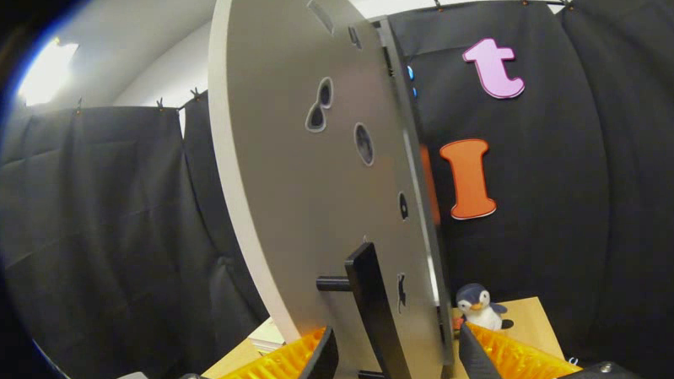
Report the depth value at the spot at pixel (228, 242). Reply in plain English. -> I'd estimate 120.0 centimetres.
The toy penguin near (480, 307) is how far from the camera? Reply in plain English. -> 59.5 centimetres from the camera.
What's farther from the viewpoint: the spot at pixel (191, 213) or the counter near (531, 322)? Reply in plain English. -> Farther: the spot at pixel (191, 213)
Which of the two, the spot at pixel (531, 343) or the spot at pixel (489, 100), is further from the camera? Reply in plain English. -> That's the spot at pixel (489, 100).
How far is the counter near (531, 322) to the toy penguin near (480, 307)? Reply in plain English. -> approx 22.2 centimetres
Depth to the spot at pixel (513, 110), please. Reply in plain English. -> 71.7 centimetres or so.
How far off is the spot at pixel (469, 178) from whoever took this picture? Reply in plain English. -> I'd say 79.9 centimetres.
